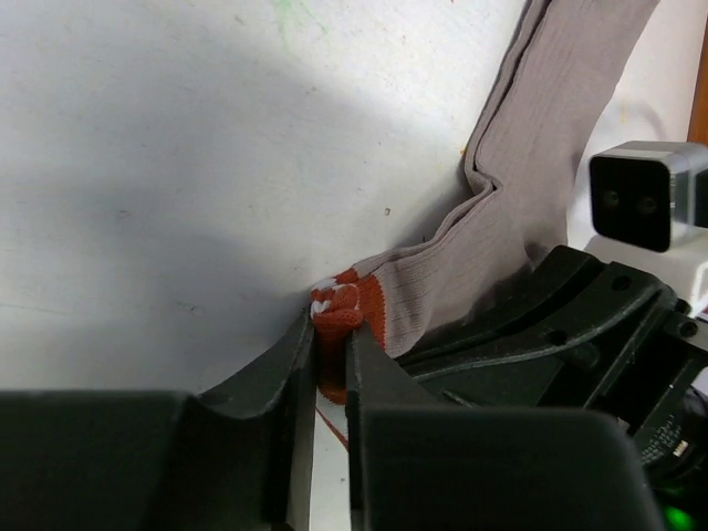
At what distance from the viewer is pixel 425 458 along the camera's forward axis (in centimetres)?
3.1

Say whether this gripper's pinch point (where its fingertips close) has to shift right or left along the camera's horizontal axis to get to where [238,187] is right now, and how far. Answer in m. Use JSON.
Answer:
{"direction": "left", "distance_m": 0.026}

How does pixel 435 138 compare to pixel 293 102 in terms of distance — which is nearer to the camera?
pixel 293 102

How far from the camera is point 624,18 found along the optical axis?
0.213 meters

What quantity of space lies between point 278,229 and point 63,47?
0.068 m

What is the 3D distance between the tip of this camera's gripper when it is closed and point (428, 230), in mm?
57

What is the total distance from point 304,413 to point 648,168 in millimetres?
172

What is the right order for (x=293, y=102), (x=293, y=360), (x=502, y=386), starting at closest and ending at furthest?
(x=293, y=360)
(x=293, y=102)
(x=502, y=386)

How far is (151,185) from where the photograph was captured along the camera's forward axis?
107 mm

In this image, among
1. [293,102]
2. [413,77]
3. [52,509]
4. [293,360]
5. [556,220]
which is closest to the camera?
[52,509]

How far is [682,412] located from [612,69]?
16.9cm

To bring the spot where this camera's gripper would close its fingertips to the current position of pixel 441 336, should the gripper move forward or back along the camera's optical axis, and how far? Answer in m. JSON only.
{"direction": "forward", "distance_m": 0.032}

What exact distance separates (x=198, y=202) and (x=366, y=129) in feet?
0.196

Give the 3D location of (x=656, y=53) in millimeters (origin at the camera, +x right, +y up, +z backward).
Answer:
(175, 124, -247)

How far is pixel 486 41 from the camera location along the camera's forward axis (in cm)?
16.1

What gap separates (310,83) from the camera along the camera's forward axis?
0.407 feet

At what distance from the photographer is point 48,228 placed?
0.318 feet

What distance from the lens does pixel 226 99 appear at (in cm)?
11.1

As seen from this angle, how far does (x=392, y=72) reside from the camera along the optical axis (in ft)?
0.459

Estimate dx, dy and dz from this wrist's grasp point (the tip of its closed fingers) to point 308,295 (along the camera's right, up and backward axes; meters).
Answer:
(-0.009, 0.008, -0.001)

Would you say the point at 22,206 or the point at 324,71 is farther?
the point at 324,71

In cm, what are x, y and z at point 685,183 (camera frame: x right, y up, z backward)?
(13.2, 3.4, -17.0)

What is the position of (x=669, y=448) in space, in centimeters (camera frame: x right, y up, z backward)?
(13.5, -7.6, -18.2)

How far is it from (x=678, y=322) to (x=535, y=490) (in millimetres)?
168

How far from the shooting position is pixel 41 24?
3.34 inches

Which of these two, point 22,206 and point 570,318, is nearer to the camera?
point 22,206

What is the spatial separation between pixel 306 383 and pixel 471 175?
0.378ft
